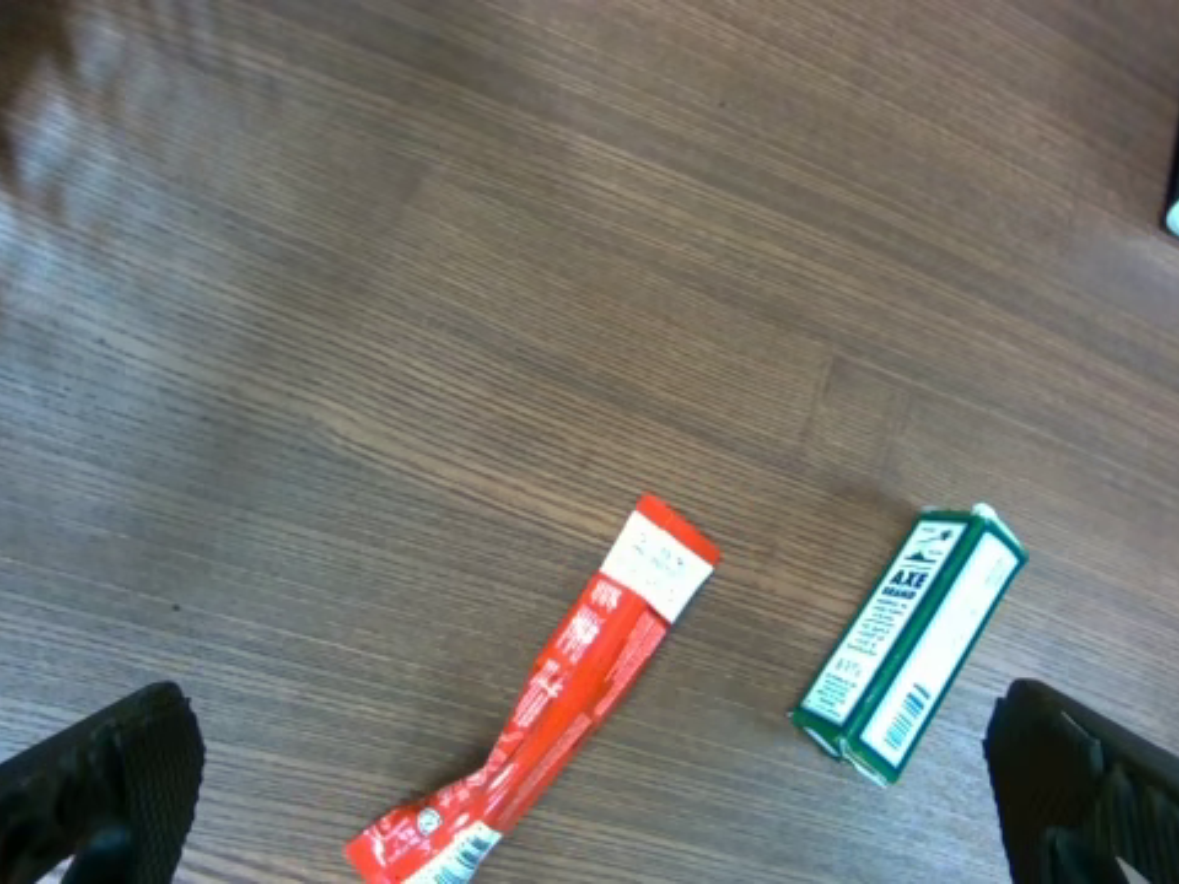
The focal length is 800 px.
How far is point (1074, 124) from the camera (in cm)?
35.1
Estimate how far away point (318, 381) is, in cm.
25.3
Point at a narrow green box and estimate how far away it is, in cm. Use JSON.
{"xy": [868, 708], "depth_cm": 25.4}
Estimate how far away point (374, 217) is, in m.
0.264
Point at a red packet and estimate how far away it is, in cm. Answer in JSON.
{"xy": [431, 838], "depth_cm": 23.8}
